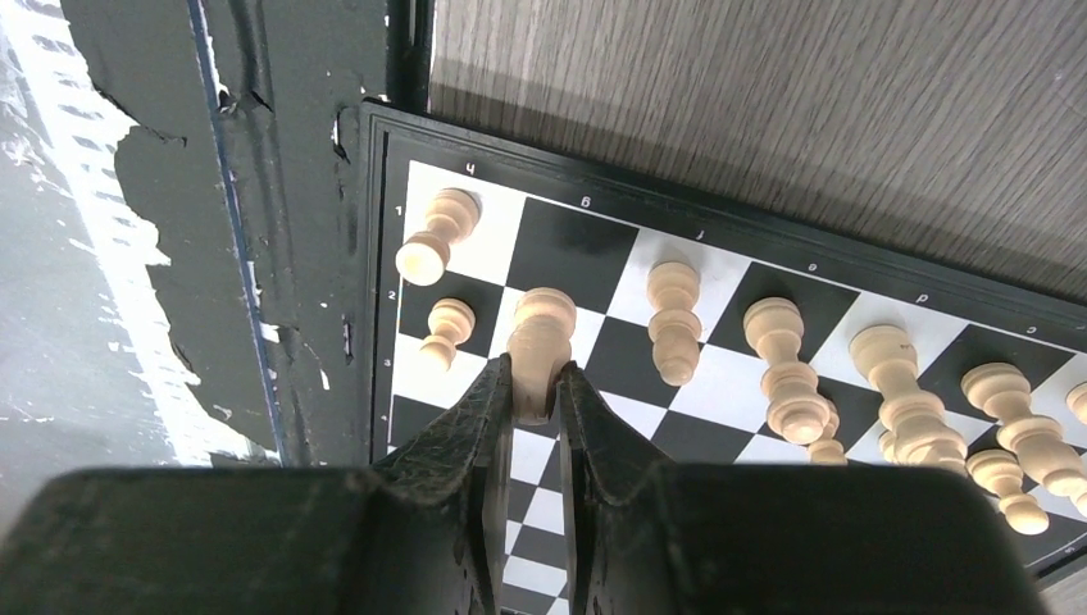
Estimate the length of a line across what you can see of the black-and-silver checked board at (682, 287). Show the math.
True span ≈ 20.6 cm
Endpoints: (375, 283), (1028, 292)
Apparent span = √((1028 − 375)² + (292 − 283)²) = 653 px
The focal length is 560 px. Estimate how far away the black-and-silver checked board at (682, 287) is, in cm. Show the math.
Depth = focal length × true span / apparent span = 560 × 20.6 / 653 = 17.7 cm
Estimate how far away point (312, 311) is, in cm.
23.8
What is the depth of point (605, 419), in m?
0.099
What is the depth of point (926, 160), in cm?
16.2
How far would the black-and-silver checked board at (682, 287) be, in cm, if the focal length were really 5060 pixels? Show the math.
Depth = focal length × true span / apparent span = 5060 × 20.6 / 653 = 159.6 cm
